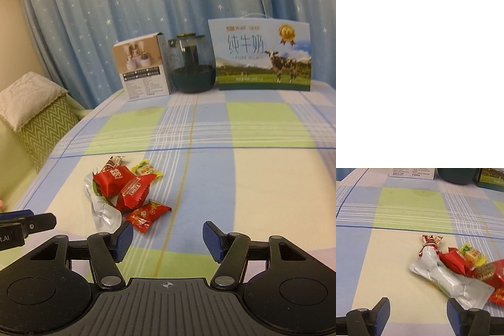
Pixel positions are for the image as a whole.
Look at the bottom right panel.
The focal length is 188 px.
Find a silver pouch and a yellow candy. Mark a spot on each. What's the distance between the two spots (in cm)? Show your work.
Silver pouch: pixel (450, 282), depth ≈ 23.1 cm
Yellow candy: pixel (474, 254), depth ≈ 28.8 cm
Gap across the image ≈ 5.9 cm
Depth gap = 28.8 - 23.1 = 5.7 cm
Distance = √(gap across the image² + depth gap²) = √(5.9² + 5.7²) = 8.2 cm
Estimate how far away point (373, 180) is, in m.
0.48
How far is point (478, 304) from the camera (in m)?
0.23
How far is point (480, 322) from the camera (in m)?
0.09
